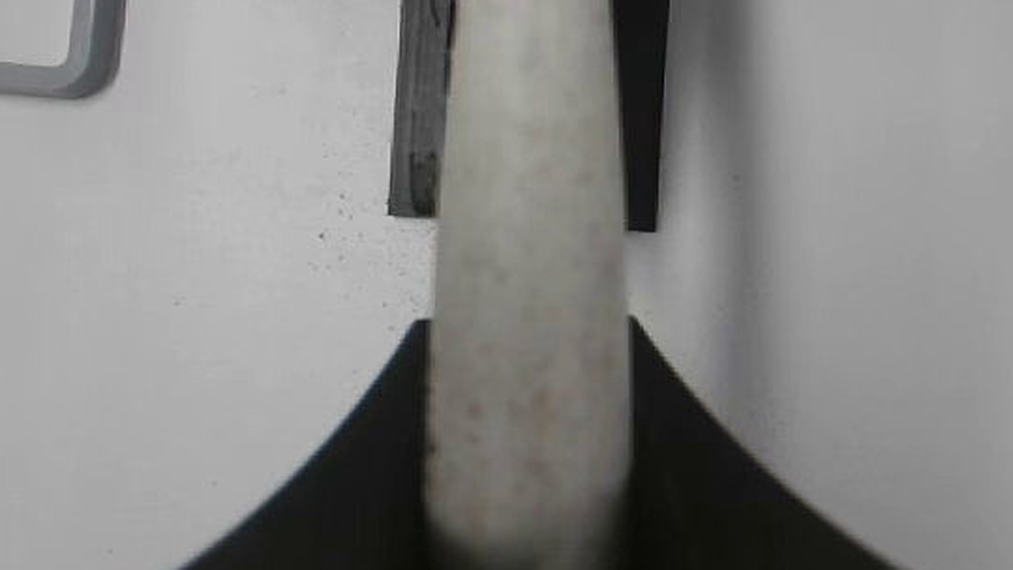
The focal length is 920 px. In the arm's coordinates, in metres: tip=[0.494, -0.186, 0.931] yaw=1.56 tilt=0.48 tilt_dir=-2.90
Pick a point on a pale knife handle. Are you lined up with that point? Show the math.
Pale knife handle: pixel (522, 344)
Going straight down, the gripper lands at: (527, 390)
Error right in the picture: about 0.005 m
Error up in the picture: about 0.011 m
Picture right, in the arm's axes = (cos(yaw), sin(yaw)) = (cos(1.56), sin(1.56)) = (0.011, 1.000)
Picture up, in the arm's axes = (-sin(yaw), cos(yaw)) = (-1.000, 0.011)
Move = error right * picture right + error up * picture up = 0.005 * (0.011, 1.000) + 0.011 * (-1.000, 0.011) = (-0.011, 0.005) m
Goal = tip + move = (0.494, -0.186) + (-0.011, 0.005) = (0.483, -0.181) m
Distance to move = sqrt((-0.011)^2 + 0.005^2) = 0.012 m
Lined up (within 0.02 m)? 0.012 < 0.02, so yes
